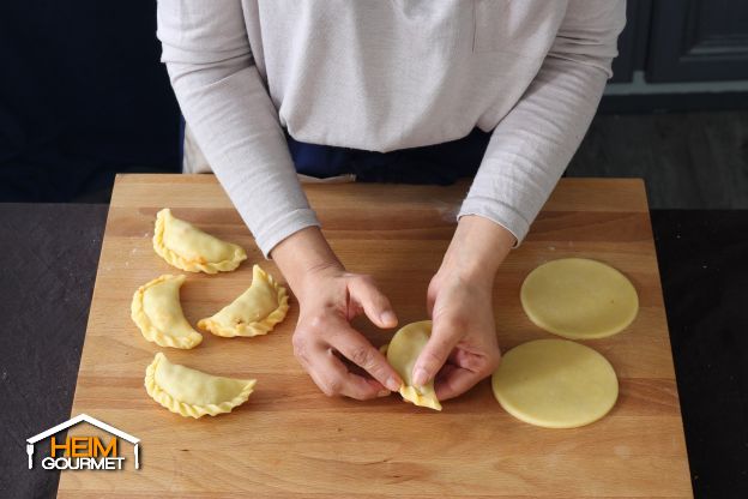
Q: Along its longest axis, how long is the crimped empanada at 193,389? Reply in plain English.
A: End to end, the crimped empanada at 193,389 spans about 0.09 m.
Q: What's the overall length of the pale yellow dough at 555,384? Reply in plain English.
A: End to end, the pale yellow dough at 555,384 spans about 0.12 m.
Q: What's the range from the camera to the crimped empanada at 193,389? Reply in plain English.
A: The crimped empanada at 193,389 appears at a camera distance of 1.28 m.
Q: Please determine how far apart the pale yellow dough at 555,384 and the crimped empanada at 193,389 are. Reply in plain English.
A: The vector from the pale yellow dough at 555,384 to the crimped empanada at 193,389 has a length of 0.33 m.
